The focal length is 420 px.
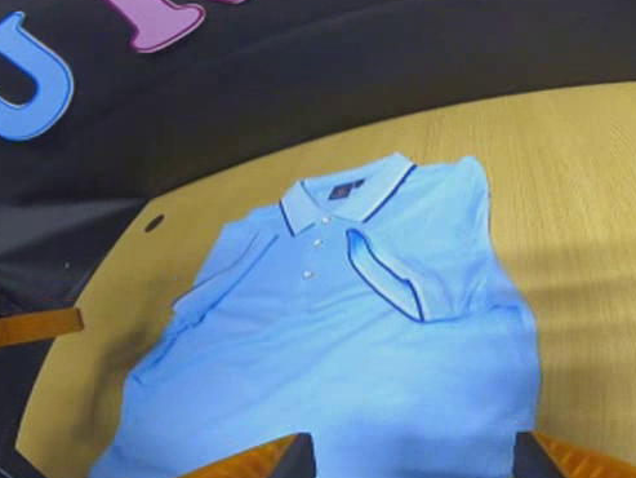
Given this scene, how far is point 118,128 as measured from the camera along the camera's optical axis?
0.657 metres

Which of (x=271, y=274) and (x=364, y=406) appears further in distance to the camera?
(x=271, y=274)

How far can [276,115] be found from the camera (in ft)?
2.172

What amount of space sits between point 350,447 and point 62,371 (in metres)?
0.590

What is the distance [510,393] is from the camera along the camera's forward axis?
0.734ft

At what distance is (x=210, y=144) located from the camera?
0.713 m

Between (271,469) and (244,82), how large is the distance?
0.613 meters

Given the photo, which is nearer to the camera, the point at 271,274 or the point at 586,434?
the point at 586,434

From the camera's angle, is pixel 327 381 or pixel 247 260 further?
pixel 247 260

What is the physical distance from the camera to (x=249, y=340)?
388 mm

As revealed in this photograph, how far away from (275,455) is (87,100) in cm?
70.8

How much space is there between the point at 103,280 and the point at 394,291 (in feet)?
2.084

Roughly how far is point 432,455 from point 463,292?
0.463 feet

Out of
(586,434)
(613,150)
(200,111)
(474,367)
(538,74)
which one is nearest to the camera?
(586,434)

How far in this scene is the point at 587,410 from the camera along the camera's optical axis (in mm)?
188

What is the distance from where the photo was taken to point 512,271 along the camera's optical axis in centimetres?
30.3

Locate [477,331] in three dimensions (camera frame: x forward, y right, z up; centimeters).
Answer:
(27.2, 11.4, -7.5)

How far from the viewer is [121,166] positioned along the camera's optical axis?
0.750 m

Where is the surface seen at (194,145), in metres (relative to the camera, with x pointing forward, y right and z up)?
(0.715, -0.232, 0.195)

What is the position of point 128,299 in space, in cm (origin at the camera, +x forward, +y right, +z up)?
(61.9, -31.6, -10.0)

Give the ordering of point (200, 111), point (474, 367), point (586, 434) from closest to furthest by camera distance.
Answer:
point (586, 434) → point (474, 367) → point (200, 111)

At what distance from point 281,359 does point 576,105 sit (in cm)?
53.0

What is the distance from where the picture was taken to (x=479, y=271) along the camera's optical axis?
0.305 meters
